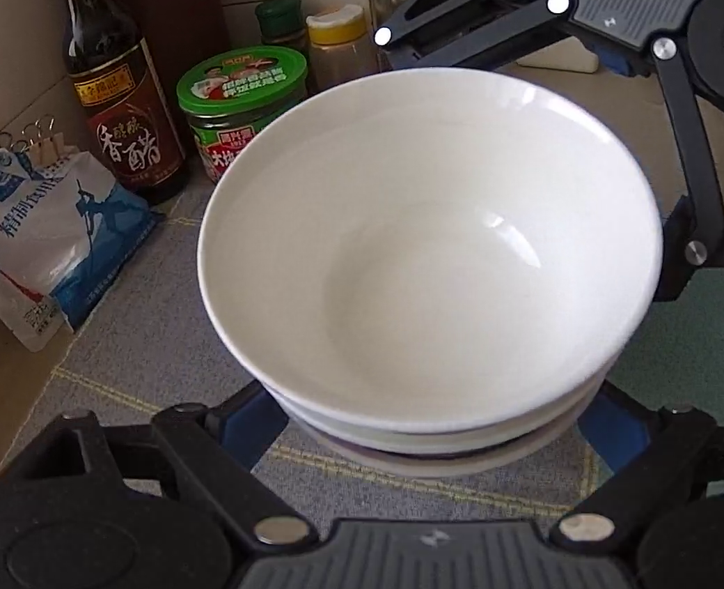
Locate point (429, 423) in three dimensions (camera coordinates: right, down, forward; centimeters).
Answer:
(1.1, 2.2, 8.8)

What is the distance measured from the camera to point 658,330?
0.810 ft

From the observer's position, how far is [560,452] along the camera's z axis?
8.51 inches

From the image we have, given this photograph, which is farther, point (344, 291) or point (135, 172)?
point (135, 172)

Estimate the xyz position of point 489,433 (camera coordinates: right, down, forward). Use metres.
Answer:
(0.023, 0.026, 0.092)

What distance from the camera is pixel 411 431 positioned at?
0.290ft

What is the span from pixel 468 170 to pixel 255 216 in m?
0.064

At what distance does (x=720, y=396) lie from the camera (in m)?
0.212

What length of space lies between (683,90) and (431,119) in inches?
3.00

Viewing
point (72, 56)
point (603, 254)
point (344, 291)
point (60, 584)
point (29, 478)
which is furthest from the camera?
point (72, 56)

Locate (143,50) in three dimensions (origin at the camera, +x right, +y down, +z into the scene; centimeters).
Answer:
(-17.1, -17.7, 33.6)

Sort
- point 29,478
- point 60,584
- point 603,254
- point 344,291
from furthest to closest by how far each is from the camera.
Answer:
point 344,291, point 603,254, point 29,478, point 60,584

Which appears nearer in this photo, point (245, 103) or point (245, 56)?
point (245, 103)

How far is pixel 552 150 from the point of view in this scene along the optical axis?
0.132 meters

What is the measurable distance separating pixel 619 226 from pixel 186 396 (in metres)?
0.236

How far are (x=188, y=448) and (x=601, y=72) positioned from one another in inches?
20.32

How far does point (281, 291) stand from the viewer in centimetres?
13.6

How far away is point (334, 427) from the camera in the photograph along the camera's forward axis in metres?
0.098

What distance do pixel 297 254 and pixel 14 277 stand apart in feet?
0.898

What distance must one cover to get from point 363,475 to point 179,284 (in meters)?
0.181

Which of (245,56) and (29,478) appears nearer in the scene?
(29,478)

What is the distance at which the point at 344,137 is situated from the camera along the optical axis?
5.78 inches

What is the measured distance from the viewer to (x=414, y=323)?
0.476ft
